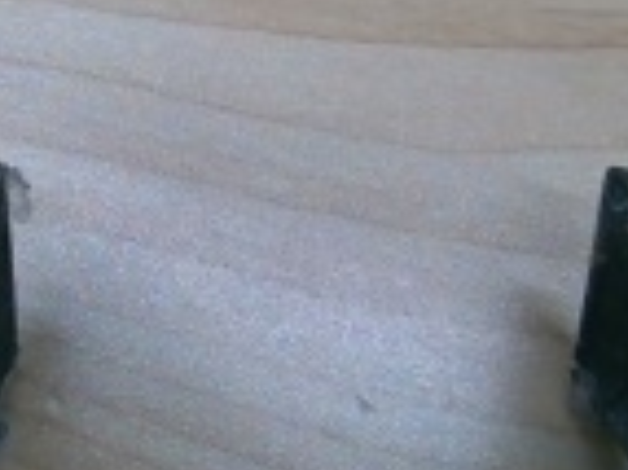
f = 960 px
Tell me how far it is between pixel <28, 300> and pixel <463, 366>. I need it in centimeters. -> 4.9 centimeters
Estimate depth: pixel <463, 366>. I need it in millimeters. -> 108 millimeters
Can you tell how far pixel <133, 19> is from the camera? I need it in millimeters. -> 126 millimeters
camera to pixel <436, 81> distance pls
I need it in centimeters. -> 12.5 centimeters
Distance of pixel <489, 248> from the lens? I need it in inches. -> 4.5 inches
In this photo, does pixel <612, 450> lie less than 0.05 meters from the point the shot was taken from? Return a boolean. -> false
